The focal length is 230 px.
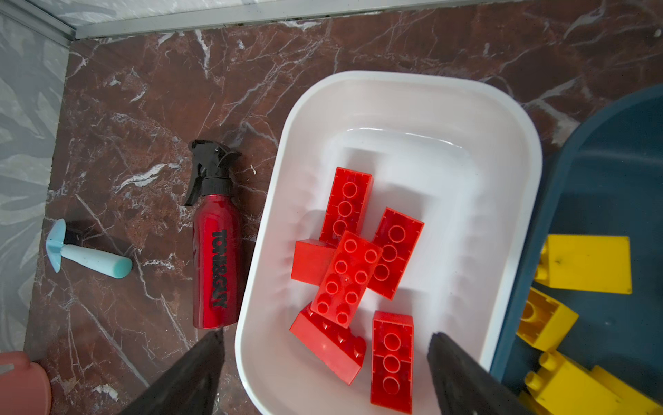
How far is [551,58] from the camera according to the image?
0.593 ft

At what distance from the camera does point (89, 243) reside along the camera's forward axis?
350mm

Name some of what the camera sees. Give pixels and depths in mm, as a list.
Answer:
- white container (394, 76): 155 mm

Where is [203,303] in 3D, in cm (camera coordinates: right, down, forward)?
(-11.1, 8.2, 21.7)

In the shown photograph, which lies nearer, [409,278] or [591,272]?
[591,272]

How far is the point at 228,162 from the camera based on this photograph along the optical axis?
24.2cm

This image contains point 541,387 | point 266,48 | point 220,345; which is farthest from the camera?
point 266,48

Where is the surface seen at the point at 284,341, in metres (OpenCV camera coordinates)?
(-0.034, 0.111, 0.210)

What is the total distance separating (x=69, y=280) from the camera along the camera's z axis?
0.36m

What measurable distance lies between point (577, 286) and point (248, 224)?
0.889 ft

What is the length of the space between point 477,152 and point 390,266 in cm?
10.5

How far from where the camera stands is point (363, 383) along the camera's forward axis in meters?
0.20

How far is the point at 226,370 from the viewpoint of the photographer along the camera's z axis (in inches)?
10.37

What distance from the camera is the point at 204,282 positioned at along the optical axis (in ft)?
0.72

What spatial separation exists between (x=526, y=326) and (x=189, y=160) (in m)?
0.36

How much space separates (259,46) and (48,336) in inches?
20.81

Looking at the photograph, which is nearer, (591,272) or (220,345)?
(220,345)

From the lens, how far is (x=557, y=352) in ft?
0.51
